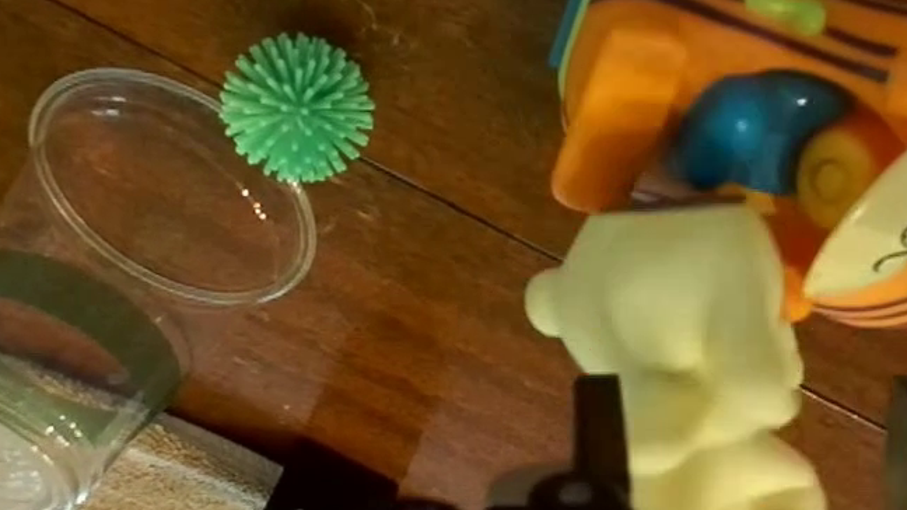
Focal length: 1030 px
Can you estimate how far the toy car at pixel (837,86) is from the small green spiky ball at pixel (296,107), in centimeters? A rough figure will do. 14
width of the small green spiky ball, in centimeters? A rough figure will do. 4
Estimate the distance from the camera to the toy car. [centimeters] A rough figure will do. 20
